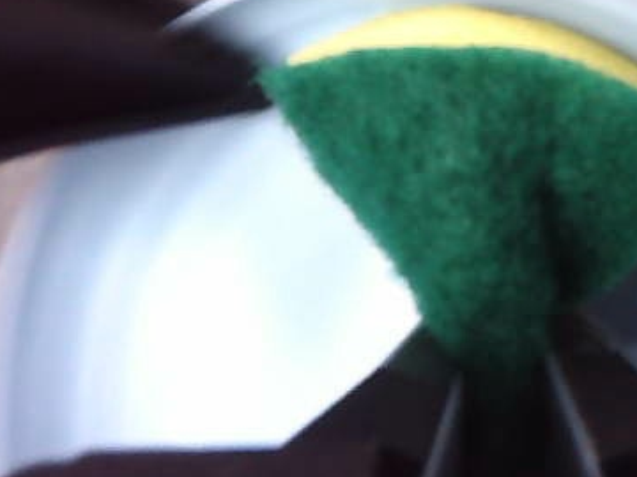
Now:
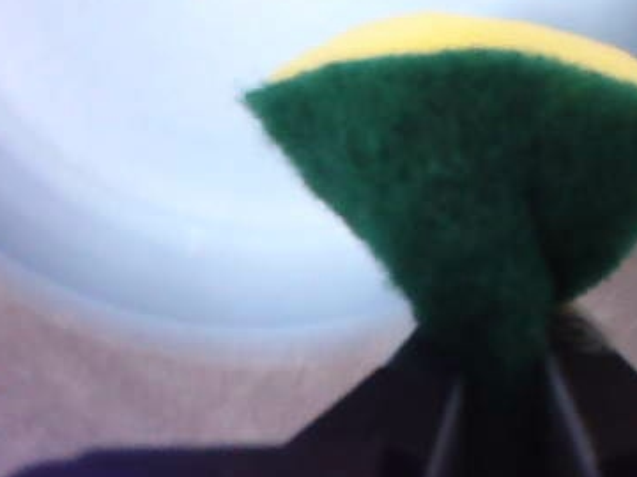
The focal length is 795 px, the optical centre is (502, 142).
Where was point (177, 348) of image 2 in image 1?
hidden
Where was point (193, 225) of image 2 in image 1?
hidden
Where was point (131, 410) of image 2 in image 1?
out of view
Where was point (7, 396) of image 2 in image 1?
hidden
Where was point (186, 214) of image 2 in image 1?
hidden
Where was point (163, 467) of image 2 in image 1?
on the gripper
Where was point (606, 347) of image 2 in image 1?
on the gripper
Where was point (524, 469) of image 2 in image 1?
on the gripper
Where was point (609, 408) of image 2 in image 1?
on the gripper
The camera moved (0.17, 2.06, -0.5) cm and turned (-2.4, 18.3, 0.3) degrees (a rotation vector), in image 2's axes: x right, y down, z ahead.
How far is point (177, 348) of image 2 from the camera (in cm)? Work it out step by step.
In image 1: hidden, so can't triangulate
Estimated depth: about 29.0 cm
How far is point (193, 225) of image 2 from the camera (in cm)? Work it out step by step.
In image 1: hidden, so can't triangulate
Estimated depth: about 28.7 cm
